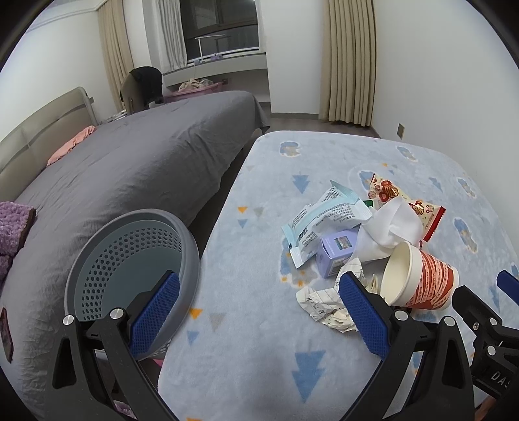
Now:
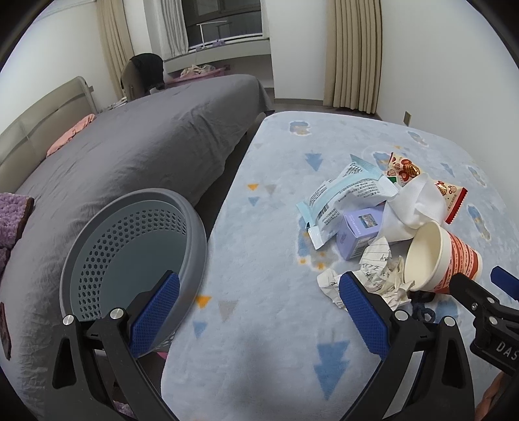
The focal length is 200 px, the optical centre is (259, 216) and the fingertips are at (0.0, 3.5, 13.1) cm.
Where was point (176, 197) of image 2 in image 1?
[172, 218]
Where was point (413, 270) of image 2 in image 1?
[389, 286]
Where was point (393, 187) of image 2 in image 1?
[368, 211]
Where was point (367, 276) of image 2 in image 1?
[338, 293]
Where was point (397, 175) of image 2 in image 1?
[377, 196]
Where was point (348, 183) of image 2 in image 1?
[325, 208]
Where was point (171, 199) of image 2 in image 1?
[167, 220]
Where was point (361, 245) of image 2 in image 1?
[337, 265]
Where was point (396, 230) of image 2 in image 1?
[371, 250]
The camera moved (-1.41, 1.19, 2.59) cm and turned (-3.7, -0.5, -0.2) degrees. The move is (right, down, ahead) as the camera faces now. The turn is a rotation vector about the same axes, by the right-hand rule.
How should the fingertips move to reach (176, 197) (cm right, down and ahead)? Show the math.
Match in image 1: (172, 218)
Lens distortion: small
Corrected for the turn = (172, 218) rotated by (3.7, 0.5, 0.2) degrees = (174, 205)
Disparity in y = 205 - 197 = 8 px, too small to triangulate
Depth ~ 26.2 cm
Right of the camera ~ -11.6 cm
Down from the camera ~ -2.7 cm
Offset = (right, down, depth) - fingertips = (-11.6, -2.7, 26.2) - (0.0, 3.5, 13.1) = (-11.6, -6.2, 13.1) cm
Between the fingers? no
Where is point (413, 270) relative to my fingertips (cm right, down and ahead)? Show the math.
Match in image 1: (389, 286)
Lens distortion: too large to triangulate
Depth ~ 15.4 cm
Right of the camera ~ 15.8 cm
Down from the camera ~ 5.5 cm
Offset = (right, down, depth) - fingertips = (15.8, 5.5, 15.4) - (0.0, 3.5, 13.1) = (15.8, 2.0, 2.3) cm
Between the fingers? no
